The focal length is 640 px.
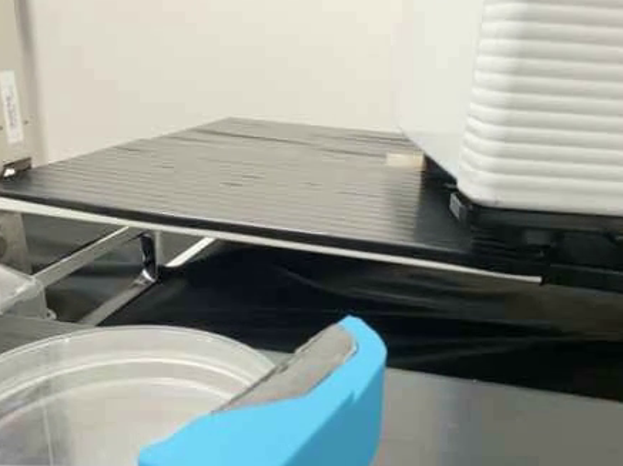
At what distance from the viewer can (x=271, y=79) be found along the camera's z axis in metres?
1.221

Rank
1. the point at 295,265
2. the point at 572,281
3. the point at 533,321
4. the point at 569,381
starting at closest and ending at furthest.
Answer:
the point at 572,281 < the point at 569,381 < the point at 533,321 < the point at 295,265

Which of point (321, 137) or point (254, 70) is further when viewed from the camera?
point (254, 70)

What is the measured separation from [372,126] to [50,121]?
673 millimetres

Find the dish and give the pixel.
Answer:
(81,388)

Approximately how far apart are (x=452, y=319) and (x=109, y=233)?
0.437m

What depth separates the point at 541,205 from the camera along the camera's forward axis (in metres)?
0.328

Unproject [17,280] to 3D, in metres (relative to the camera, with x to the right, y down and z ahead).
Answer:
(-0.201, 0.033, 0.445)

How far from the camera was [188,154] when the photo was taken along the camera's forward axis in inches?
27.73

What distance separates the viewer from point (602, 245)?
415mm

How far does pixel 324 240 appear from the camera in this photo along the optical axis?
41.6cm

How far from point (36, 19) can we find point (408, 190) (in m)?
1.015

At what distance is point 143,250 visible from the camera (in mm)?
884

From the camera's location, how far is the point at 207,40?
1228mm

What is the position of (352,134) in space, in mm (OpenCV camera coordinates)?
(64, -152, 1007)

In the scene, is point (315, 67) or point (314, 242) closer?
point (314, 242)

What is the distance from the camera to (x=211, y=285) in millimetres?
867

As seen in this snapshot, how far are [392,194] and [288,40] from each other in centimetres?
70.9
